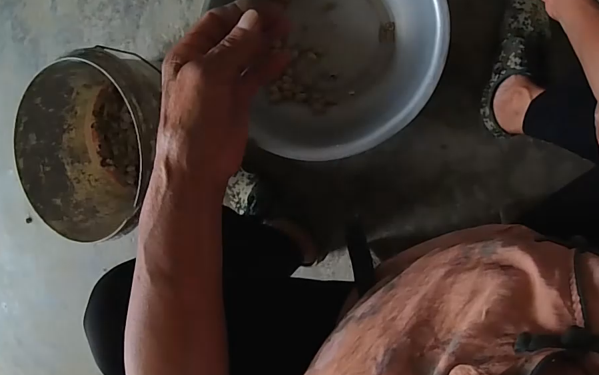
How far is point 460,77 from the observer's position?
2.097ft

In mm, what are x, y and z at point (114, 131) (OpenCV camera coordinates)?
(-349, -102, 699)

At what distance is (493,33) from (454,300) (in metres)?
0.539

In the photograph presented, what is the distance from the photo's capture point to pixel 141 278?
0.871 ft

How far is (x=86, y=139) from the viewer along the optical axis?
2.295 feet

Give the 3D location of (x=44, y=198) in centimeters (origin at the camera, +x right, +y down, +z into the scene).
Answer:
(-42.1, 1.1, 56.8)

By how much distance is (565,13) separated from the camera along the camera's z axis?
0.353 meters

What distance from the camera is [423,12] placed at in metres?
0.535

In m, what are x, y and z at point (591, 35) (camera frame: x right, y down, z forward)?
(0.282, -0.163, 0.313)

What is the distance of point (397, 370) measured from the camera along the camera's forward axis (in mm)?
221

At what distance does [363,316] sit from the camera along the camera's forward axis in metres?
0.279

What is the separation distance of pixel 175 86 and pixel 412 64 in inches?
16.88

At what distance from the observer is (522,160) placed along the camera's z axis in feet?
2.174

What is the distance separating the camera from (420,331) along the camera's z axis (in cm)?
23.7
